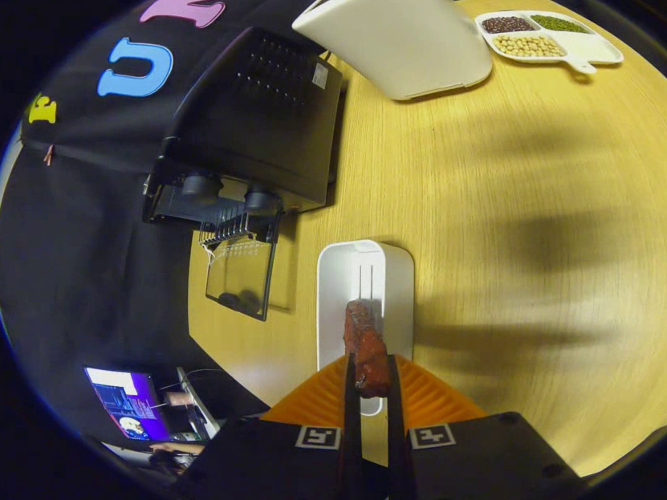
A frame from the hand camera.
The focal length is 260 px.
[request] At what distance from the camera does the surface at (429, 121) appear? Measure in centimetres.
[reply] 22.2
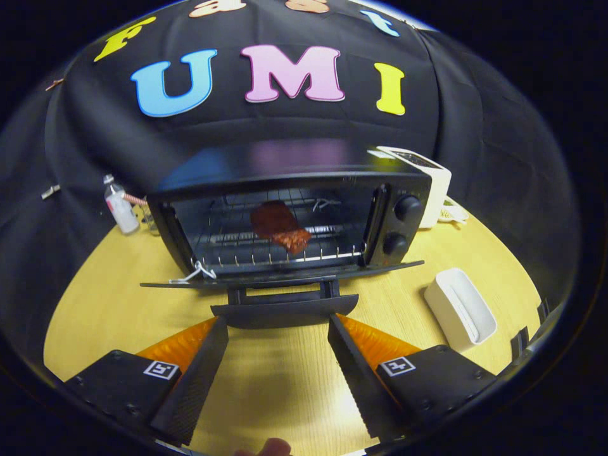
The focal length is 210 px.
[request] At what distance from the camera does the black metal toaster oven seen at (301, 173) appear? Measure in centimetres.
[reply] 19.1
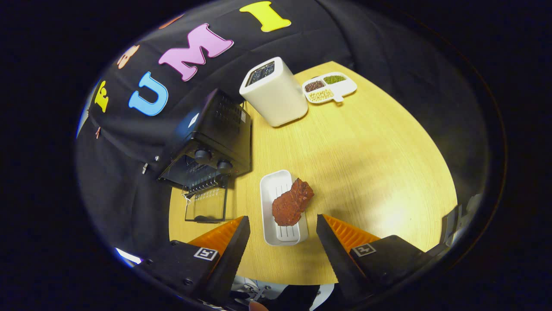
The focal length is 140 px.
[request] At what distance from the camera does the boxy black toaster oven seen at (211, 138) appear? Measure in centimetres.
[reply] 27.1
